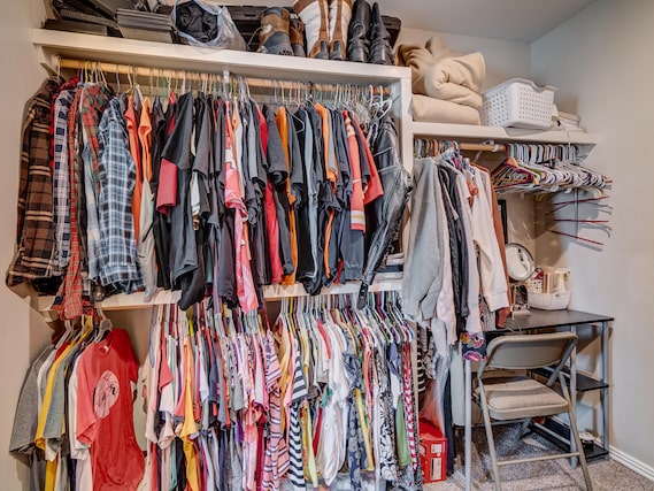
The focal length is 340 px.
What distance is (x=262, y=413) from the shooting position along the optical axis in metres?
1.46

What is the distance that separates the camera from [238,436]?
1465 mm

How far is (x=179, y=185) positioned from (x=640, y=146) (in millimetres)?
2292

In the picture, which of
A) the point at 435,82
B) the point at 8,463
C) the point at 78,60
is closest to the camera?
the point at 8,463

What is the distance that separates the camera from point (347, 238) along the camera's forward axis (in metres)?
1.43

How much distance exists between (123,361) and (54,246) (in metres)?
0.60

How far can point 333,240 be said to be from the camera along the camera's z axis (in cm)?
143

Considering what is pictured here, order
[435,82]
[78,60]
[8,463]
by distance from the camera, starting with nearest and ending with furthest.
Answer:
[8,463]
[78,60]
[435,82]

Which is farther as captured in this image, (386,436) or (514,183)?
(514,183)

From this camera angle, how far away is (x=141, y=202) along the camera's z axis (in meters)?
1.21

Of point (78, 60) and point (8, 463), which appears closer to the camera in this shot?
point (8, 463)

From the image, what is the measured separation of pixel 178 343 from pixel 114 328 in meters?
0.44

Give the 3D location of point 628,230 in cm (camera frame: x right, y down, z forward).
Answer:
(165, -8, 187)

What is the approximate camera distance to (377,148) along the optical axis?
1.53m

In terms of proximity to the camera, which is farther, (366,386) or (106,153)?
(366,386)

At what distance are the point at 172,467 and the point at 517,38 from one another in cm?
323

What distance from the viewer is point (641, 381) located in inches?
71.1

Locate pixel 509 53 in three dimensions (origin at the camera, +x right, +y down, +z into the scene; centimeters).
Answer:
(128, -135, 239)

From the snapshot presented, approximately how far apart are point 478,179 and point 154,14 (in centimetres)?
153

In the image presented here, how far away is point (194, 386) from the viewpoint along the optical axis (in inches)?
53.6

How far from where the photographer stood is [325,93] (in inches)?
67.2

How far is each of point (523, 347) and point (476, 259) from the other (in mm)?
461

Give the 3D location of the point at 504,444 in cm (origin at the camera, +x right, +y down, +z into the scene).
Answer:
(107, 121, 206)
